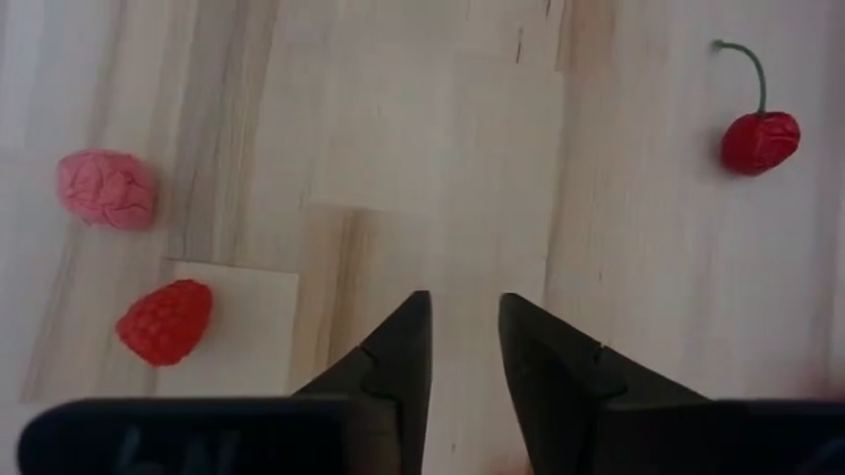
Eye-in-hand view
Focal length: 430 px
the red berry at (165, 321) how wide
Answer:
I'd put it at 0.028m.
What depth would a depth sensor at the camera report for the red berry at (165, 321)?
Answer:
It's about 0.128m away.
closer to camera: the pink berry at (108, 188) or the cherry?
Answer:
Looks like the pink berry.
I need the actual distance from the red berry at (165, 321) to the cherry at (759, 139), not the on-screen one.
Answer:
Estimated: 0.224m.
